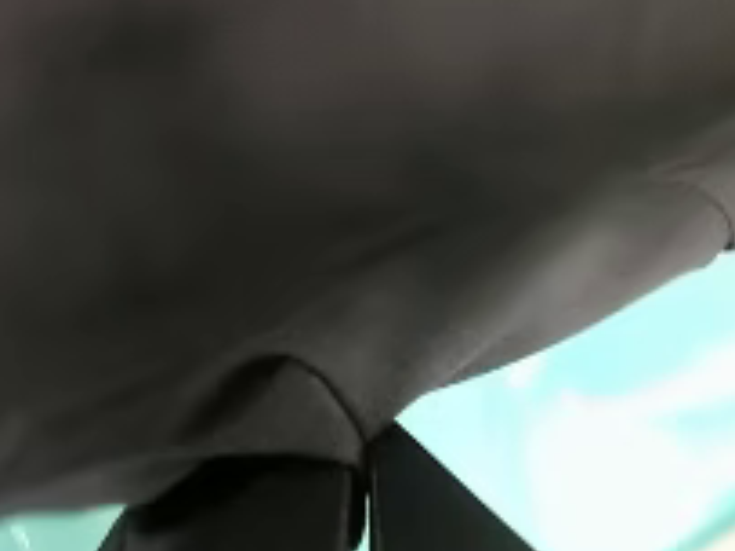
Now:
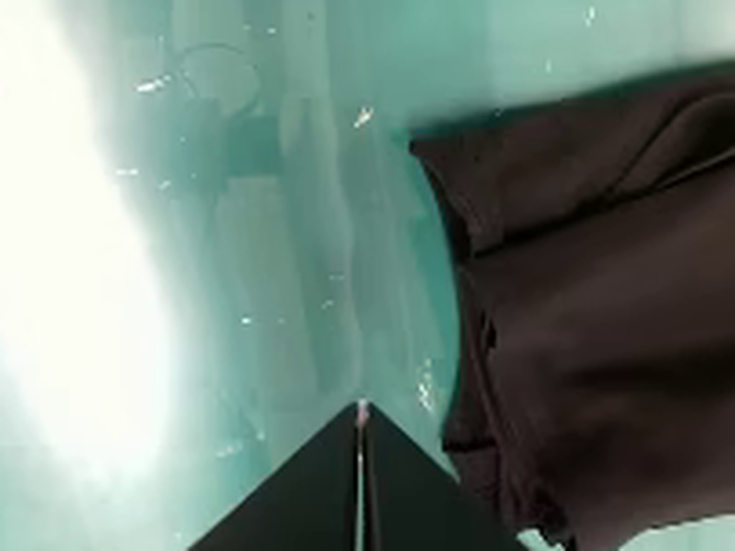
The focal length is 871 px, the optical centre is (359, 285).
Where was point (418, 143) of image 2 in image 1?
out of view
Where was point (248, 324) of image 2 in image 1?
out of view
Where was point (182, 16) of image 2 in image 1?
out of view
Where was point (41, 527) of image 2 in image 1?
out of view
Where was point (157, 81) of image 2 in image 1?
out of view
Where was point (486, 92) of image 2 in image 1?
out of view
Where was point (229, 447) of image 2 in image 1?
out of view
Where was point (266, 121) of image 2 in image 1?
out of view
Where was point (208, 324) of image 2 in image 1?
out of view
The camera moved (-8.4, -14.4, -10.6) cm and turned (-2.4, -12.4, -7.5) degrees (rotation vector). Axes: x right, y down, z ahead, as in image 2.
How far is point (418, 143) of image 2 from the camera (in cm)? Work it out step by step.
Match in image 1: out of view, so can't triangulate
Depth by eye ≈ 34.4 cm
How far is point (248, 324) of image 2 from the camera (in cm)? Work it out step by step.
Match in image 1: out of view, so can't triangulate
Depth by eye ≈ 35.3 cm
